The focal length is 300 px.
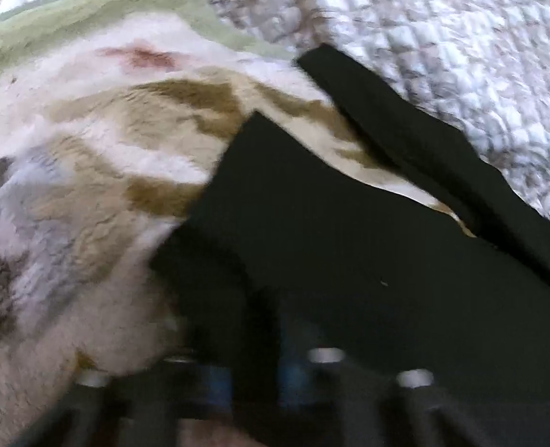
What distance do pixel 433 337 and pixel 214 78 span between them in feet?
0.593

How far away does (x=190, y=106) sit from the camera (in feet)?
0.441

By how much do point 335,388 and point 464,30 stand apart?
411 mm

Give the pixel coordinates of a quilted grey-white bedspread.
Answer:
(423,11)

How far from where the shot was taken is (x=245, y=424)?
8.6 centimetres

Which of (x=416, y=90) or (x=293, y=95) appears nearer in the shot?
(x=293, y=95)

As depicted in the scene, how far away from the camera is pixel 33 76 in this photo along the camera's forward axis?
4.70 inches

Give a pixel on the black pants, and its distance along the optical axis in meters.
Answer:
[376, 246], 0.149 meters

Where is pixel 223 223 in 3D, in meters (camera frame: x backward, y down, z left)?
(-0.118, 0.000, 0.021)

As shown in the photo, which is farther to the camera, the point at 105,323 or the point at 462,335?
the point at 462,335

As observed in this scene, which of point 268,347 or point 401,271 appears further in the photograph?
point 401,271

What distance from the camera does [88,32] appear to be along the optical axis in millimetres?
149

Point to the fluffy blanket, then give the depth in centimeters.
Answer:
(31, 189), 8.1 centimeters

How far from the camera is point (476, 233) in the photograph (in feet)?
0.704

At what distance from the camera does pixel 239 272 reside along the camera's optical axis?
108 millimetres

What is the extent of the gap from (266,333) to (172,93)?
0.117 metres

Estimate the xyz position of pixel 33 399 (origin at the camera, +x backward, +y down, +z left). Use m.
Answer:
(-0.052, 0.053, 0.069)

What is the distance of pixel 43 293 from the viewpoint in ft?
0.220

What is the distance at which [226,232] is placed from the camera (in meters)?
0.115
